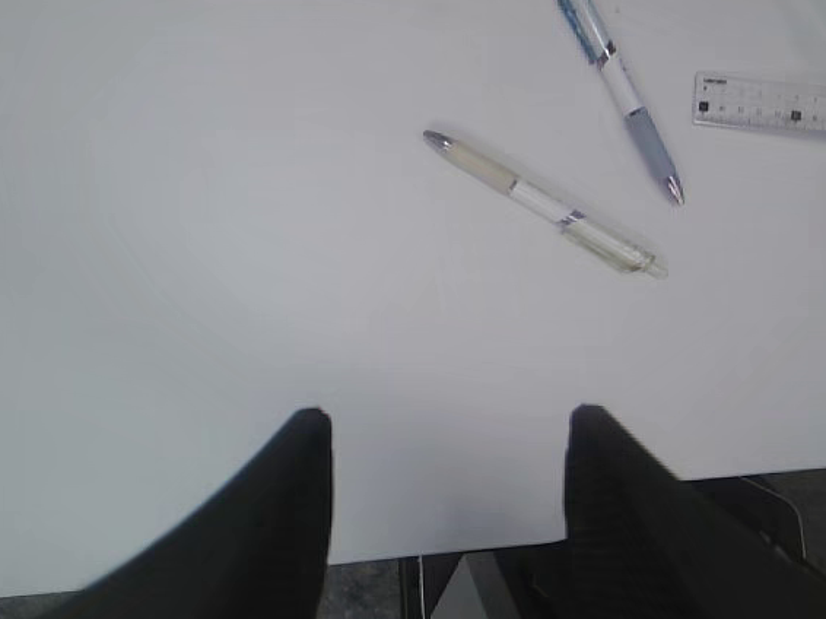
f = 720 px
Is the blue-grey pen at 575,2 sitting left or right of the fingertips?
Right
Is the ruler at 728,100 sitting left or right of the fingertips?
Right
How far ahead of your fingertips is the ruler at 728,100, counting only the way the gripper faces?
11.9in
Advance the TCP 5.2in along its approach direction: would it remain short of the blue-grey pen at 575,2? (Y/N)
Y
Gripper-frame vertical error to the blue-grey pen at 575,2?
2.7in up
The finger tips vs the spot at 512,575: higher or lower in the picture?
Higher
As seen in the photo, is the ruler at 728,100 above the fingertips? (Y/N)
Y
